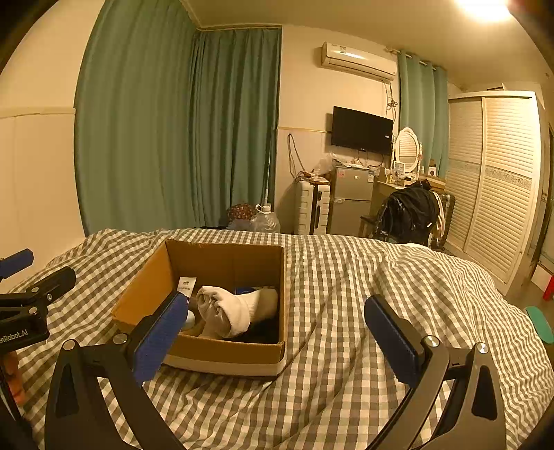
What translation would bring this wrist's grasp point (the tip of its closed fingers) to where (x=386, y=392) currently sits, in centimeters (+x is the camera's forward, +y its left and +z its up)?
(2.2, -11.2, -12.8)

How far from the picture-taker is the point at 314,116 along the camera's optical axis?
2.000 m

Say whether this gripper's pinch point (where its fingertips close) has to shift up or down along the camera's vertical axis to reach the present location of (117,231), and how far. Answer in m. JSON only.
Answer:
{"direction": "up", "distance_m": 0.039}

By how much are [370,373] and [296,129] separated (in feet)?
7.360

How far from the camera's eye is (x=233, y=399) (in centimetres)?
21.2

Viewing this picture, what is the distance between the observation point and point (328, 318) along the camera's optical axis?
0.317 m

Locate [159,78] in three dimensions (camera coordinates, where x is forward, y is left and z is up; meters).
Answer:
(1.111, 0.882, 1.158)

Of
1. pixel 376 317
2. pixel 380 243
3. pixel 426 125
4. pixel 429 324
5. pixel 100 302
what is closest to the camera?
pixel 376 317

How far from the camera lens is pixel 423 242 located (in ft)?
3.912

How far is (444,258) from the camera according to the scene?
51.6cm

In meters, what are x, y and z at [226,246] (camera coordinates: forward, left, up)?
(0.354, 0.085, -0.024)

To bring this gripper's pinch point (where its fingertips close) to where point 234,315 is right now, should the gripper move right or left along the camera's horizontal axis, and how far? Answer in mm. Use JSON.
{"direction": "left", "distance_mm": 54}

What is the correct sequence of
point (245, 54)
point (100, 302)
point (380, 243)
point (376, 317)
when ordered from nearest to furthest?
point (376, 317), point (100, 302), point (380, 243), point (245, 54)

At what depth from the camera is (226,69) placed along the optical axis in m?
1.811

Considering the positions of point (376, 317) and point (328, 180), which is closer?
point (376, 317)

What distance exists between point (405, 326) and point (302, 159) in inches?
88.34

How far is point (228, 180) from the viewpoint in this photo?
2.273 meters

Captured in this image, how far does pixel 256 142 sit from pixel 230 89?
695 mm

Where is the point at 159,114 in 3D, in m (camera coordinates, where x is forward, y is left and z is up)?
(1.259, 0.891, 0.894)

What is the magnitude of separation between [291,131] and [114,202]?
179.2 cm

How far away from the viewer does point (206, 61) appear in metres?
1.709

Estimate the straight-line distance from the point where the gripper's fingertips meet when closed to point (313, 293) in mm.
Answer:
273

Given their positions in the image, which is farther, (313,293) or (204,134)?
(204,134)

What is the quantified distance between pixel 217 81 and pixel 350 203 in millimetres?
1921

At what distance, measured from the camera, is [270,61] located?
70.85 inches

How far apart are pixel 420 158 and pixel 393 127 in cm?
49.5

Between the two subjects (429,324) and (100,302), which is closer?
(429,324)
